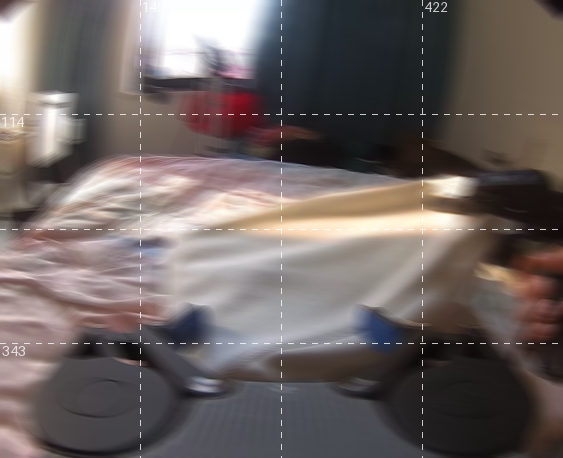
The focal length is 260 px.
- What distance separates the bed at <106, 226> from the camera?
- 346 mm
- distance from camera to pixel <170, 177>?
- 530 mm
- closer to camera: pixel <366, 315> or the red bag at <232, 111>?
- pixel <366, 315>
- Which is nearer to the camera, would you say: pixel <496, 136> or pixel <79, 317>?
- pixel <79, 317>
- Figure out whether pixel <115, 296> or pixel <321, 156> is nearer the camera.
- pixel <115, 296>
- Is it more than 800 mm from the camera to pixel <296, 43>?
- yes
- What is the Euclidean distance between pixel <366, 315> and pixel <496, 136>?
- 1965 mm
